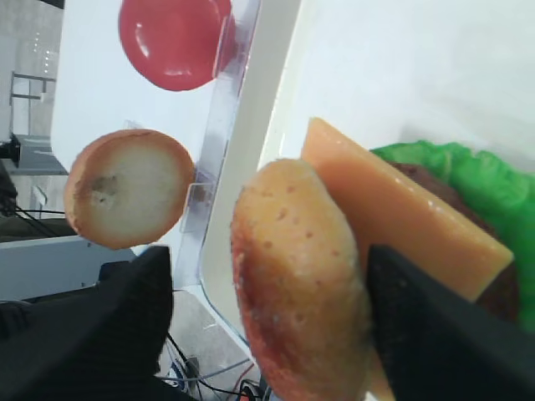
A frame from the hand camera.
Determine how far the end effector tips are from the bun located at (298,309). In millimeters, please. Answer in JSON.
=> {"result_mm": 19}
